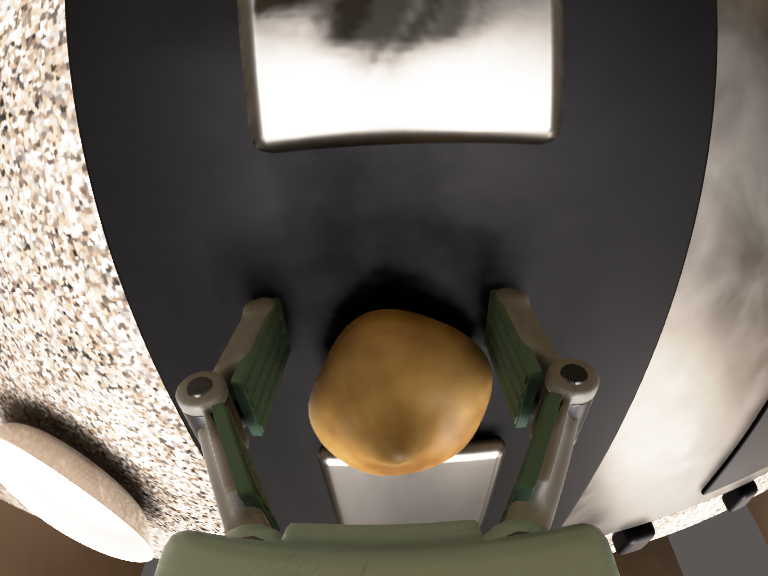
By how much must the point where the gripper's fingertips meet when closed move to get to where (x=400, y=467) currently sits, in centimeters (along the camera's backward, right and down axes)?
(0.9, 0.5, 4.6)

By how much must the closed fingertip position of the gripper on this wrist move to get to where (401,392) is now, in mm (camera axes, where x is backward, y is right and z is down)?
(18, 5, 16)

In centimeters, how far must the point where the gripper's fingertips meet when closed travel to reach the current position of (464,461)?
8.0

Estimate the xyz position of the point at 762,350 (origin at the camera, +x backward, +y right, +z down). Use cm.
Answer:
(-16.6, 24.3, 4.0)

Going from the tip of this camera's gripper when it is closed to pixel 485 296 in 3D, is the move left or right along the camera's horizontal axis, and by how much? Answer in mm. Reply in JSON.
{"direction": "right", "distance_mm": 36}

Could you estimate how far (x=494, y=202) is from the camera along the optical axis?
4.72 inches

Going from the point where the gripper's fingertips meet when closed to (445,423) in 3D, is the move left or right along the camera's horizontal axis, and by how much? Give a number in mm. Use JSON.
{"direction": "right", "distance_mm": 20}

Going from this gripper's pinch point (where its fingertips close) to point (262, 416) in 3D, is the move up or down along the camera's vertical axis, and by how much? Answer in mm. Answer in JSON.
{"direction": "down", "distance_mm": 23}

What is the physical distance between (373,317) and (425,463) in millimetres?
56

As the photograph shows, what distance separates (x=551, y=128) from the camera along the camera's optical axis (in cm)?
9.6

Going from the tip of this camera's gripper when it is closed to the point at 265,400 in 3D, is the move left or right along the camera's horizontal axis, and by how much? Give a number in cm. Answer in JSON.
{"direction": "left", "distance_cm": 3.8}

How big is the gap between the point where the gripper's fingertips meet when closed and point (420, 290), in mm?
19

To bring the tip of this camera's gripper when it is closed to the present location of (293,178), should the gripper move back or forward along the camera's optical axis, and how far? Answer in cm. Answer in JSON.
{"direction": "back", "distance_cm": 1.9}

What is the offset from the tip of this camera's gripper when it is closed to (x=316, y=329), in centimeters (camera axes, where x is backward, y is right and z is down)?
(-0.9, -2.6, -0.1)

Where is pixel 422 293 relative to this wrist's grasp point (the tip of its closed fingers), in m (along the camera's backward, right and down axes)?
(-0.001, 0.013, -0.014)

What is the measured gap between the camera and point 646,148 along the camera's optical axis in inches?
4.26

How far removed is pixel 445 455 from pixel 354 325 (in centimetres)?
5.8

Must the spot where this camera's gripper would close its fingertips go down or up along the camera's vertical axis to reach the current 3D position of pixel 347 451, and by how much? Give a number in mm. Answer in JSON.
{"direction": "down", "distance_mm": 40}

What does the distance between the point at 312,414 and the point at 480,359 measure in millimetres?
61

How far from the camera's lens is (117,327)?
0.690 ft
